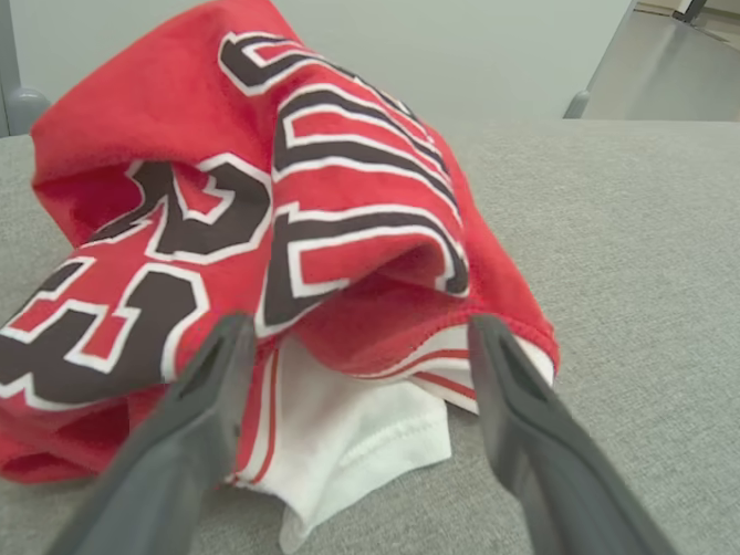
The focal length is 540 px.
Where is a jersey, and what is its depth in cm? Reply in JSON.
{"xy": [253, 221], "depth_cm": 14.0}
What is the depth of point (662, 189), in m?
0.397
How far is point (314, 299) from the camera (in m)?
0.107
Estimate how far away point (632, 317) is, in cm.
27.2
